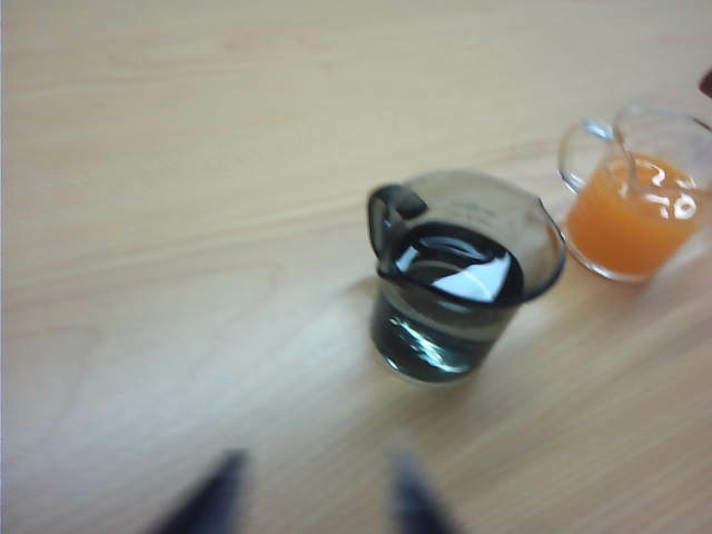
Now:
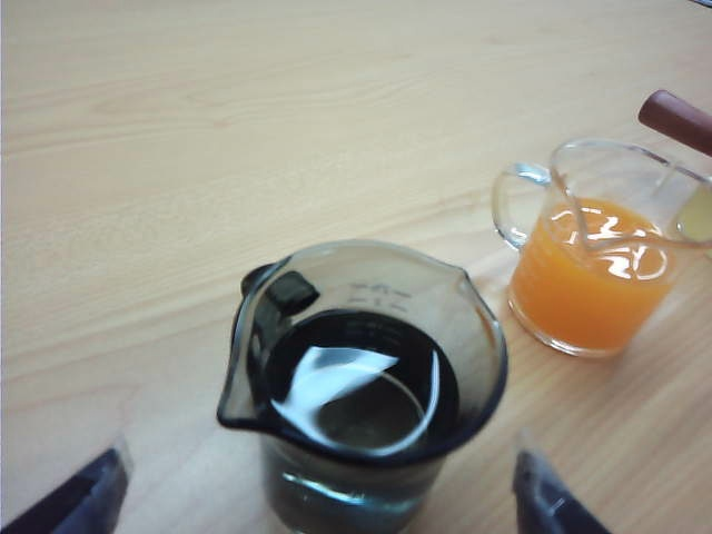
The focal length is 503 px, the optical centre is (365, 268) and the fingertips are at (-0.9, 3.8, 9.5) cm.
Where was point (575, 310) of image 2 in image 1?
[616, 242]
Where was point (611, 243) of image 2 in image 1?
[654, 190]
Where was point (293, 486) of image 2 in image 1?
[394, 329]
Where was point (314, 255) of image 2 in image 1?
[430, 179]
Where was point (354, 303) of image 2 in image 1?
[451, 217]
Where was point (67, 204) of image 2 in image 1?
[211, 125]
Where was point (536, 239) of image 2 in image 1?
[593, 184]
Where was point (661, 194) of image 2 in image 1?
[702, 155]
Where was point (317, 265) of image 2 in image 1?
[431, 186]
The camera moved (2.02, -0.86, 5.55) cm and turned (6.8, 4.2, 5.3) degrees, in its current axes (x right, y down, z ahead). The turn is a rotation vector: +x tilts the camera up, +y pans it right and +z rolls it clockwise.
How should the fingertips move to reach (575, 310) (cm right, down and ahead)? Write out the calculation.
In image 1: (616, 242)
Lens distortion: small
Without the rotation = (616, 242) rotated by (-6.8, -4.2, -5.3) degrees = (571, 281)
Shift in y = 281 - 310 = -29 px
Pixels from centre = 281 - 268 = 13 px
Depth = (focal length × move down - pixels from centre × move ahead) / shift = (503 × (-0.86) - 13 × 5.55) / (-29) = (-432.58 - 72.15) / (-29) = -504.73 / (-29) = 17.4 cm
Right of the camera = (x - centre x) × depth / focal length = (575 - 365) × 17.4 / 503 = 7.3 cm
Down from the camera = (y - centre y) × depth / focal length = (310 - 268) × 17.4 / 503 = 1.5 cm
From the fingertips = (right, down, depth) - fingertips = (7.3, 1.5, 17.4) - (-0.9, 3.8, 9.5) = (8.2, -2.3, 7.9) cm
Between the fingers? no
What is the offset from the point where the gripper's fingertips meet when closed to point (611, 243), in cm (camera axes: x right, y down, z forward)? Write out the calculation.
In image 1: (654, 190)
Lens distortion: small
Without the rotation = (654, 190) rotated by (-6.8, -4.2, -5.3) degrees = (598, 229)
Shift in y = 229 - 243 = -14 px
Pixels from centre = 229 - 268 = -39 px
Depth = (focal length × move down - pixels from centre × move ahead) / shift = (503 × (-0.86) - (-39) × 5.55) / (-14) = (-432.58 - (-216.45)) / (-14) = -216.13 / (-14) = 15.4 cm
Right of the camera = (x - centre x) × depth / focal length = (611 - 365) × 15.4 / 503 = 7.5 cm
Down from the camera = (y - centre y) × depth / focal length = (243 - 268) × 15.4 / 503 = -0.8 cm
From the fingertips = (right, down, depth) - fingertips = (7.5, -0.8, 15.4) - (-0.9, 3.8, 9.5) = (8.4, -4.6, 5.9) cm
Between the fingers? no
